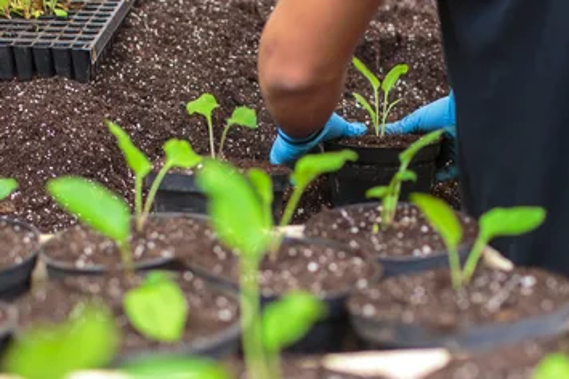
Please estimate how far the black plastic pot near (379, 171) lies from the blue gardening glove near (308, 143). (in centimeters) 8.2cm
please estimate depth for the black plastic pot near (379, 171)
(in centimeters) 150.6cm
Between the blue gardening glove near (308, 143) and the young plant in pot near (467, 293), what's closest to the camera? The young plant in pot
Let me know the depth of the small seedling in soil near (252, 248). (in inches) 31.5in
